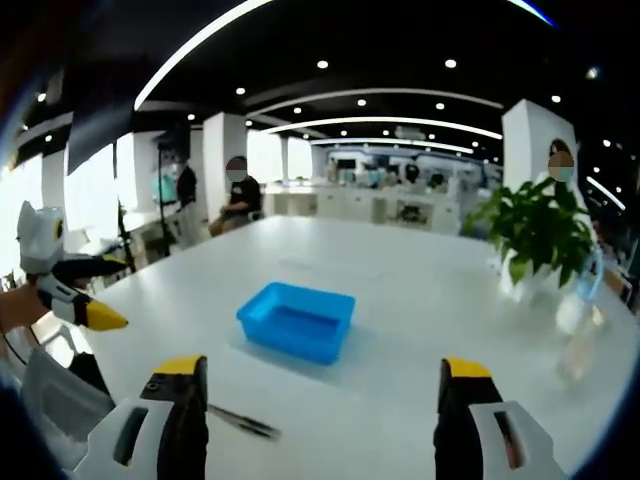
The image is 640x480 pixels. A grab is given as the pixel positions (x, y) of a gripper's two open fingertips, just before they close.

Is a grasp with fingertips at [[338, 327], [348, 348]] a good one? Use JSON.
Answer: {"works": false, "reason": "slips"}

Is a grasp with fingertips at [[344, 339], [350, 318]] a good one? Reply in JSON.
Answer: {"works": false, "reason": "too_narrow"}

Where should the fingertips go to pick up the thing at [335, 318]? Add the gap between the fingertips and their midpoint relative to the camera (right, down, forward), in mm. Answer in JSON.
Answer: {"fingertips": [[330, 325], [364, 330]], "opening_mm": 55, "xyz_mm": [40, 117, 325]}

